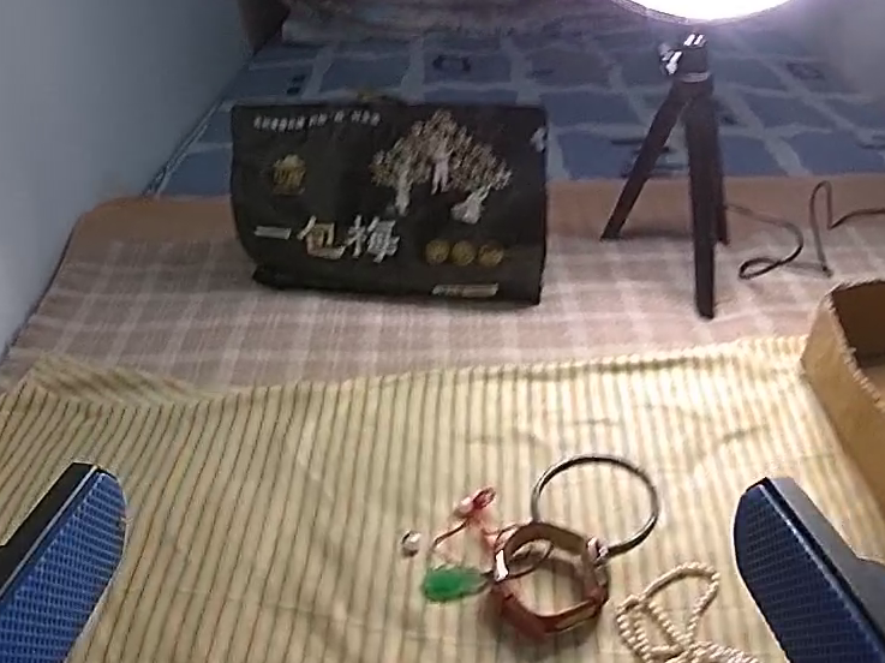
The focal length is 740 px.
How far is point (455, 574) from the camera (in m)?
0.35
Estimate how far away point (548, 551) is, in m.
0.36
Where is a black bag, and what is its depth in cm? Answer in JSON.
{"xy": [369, 193], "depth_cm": 53.9}
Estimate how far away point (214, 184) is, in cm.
79.7
